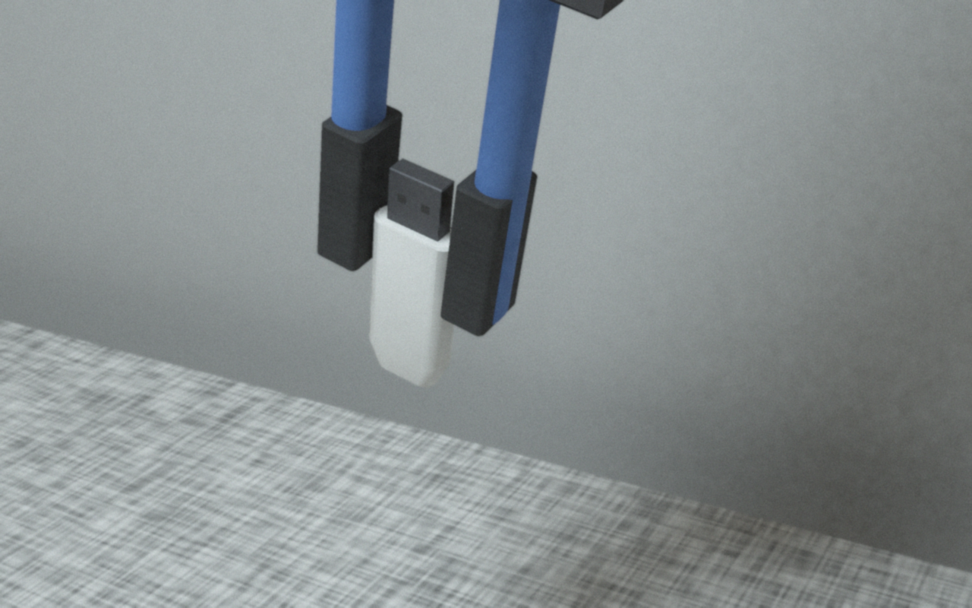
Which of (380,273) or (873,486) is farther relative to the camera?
(873,486)

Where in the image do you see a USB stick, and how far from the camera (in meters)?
(411, 274), 0.243 meters

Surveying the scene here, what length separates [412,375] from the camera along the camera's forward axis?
26.0 centimetres

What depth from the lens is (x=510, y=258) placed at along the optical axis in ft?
0.757

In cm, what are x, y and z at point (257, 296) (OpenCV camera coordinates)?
(-10.9, -0.3, 59.7)

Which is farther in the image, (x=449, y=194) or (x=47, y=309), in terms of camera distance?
(x=47, y=309)

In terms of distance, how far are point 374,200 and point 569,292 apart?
0.881 ft

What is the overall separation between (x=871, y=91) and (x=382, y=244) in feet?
0.758

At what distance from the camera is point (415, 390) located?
56.7 cm

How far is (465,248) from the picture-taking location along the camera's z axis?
0.743 ft

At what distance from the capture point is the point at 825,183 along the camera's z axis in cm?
43.1

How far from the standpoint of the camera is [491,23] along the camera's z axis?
476 mm

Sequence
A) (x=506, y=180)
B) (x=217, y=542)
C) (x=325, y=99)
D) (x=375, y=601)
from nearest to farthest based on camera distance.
1. (x=506, y=180)
2. (x=375, y=601)
3. (x=217, y=542)
4. (x=325, y=99)

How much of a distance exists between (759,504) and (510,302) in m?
0.283

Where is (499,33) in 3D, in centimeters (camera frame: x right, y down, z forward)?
(0.2, -4.3, 20.0)

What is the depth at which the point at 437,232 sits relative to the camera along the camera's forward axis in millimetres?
235

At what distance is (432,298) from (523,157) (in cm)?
4.1

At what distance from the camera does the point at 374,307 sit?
25.4cm
